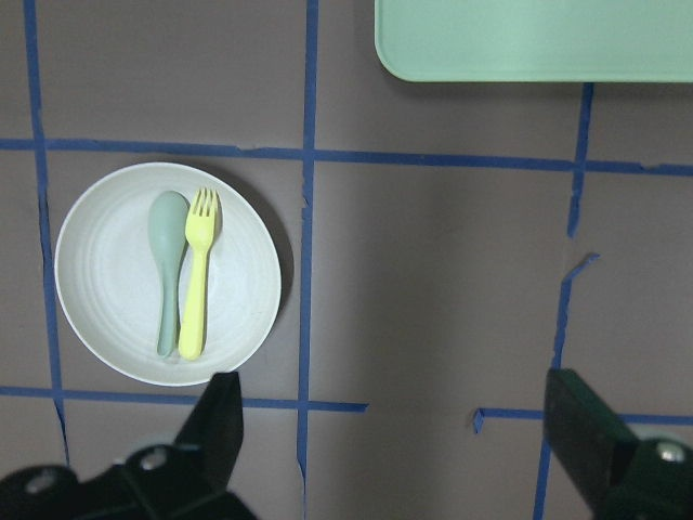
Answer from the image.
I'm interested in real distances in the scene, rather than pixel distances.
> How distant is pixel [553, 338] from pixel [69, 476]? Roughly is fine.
449 mm
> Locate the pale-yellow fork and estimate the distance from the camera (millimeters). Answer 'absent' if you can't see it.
[197, 276], 453 mm
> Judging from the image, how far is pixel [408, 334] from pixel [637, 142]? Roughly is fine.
262 mm
